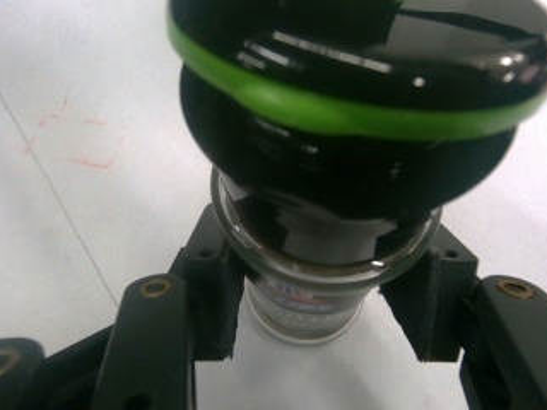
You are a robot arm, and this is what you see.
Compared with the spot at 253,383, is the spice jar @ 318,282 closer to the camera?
Yes.
